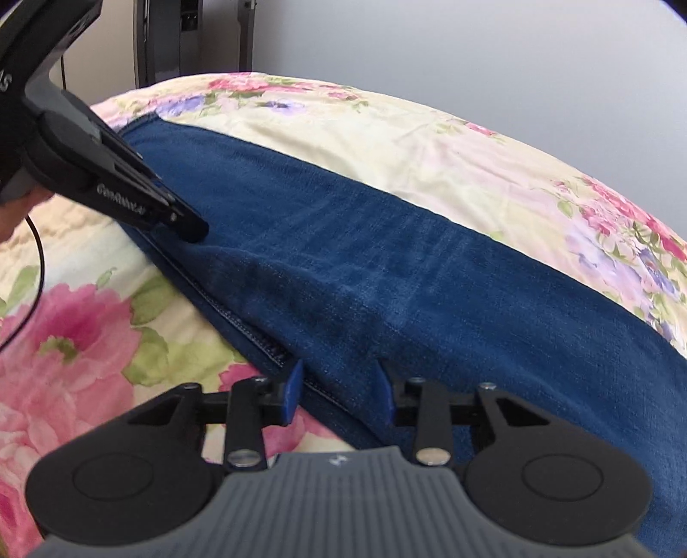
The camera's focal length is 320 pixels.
Input: How far back is the spot at (103, 335) relative to the spot at (235, 536), as seen by the camera? Roughly is fine.
Output: 13 cm
Input: Give me the range from the camera to the spot at (599, 295). Roughly is fine.
Output: 22 cm
Input: Which one is more distant from the lens: the spot at (562, 285) or the spot at (348, 296)?
Output: the spot at (562, 285)
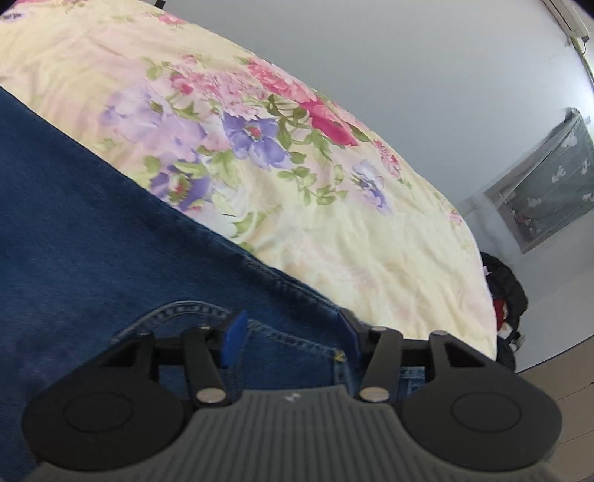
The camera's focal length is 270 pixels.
Input: How far back is the spot at (251, 180) relative to the spot at (366, 466), as seen by the camera? Roughly is fine.
Output: 26 cm
Input: Give me the range from the camera to the spot at (77, 241). Roughly is fine.
Output: 16 cm
Input: Which one is more distant from the lens: the spot at (107, 59) or the spot at (506, 208)?
Output: the spot at (506, 208)
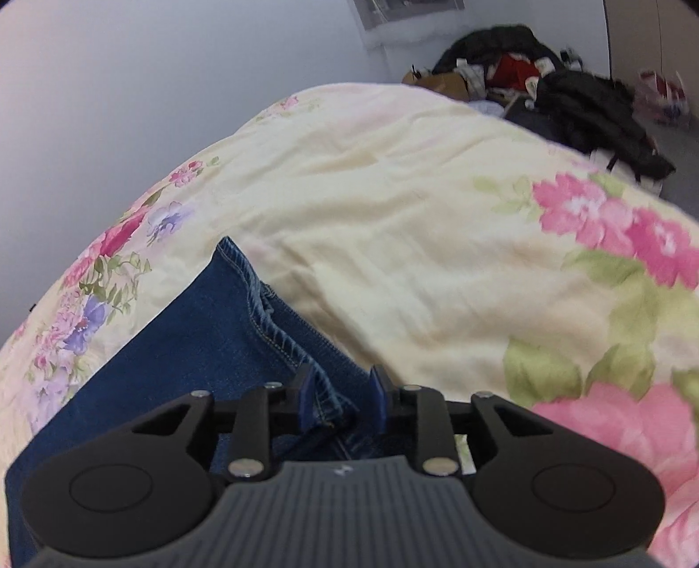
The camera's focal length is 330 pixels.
Input: How far back is the spot at (302, 88) relative to the spot at (548, 201), as seen by the camera? Roughly is fine.
Output: 134 cm
Input: Give me the range from the camera to the spot at (205, 261). Roughly is fine.
Output: 32 cm
Input: Which one is more distant from the lens: the spot at (492, 382) or the spot at (119, 365)?
Output: the spot at (119, 365)
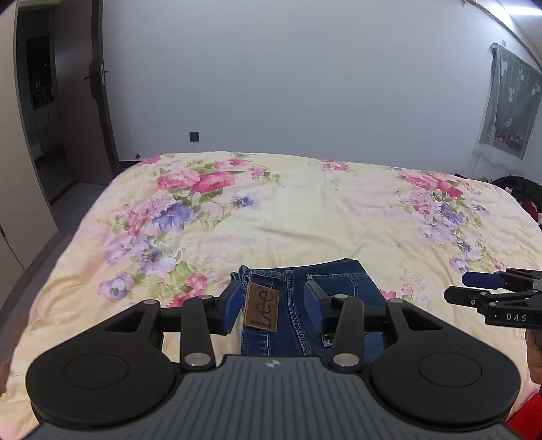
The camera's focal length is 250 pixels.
Input: Give me the range from the camera to the spot at (410, 183). Roughly is fine.
Output: 81 cm
Input: Which one is more distant from the lens: the spot at (76, 99) or the spot at (134, 144)?
Output: the spot at (134, 144)
